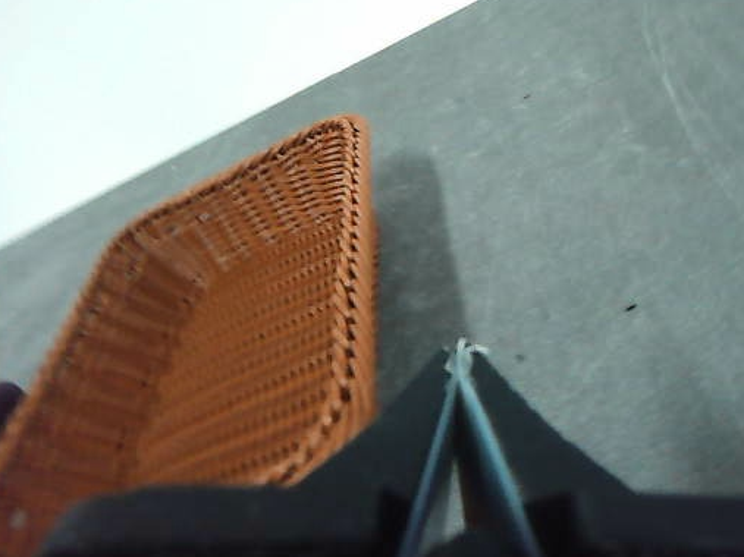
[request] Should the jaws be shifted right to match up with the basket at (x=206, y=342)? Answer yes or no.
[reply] no
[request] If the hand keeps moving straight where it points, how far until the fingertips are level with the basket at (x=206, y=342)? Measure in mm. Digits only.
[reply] 228
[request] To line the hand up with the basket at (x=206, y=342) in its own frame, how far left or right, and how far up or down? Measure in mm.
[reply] left 152; down 128
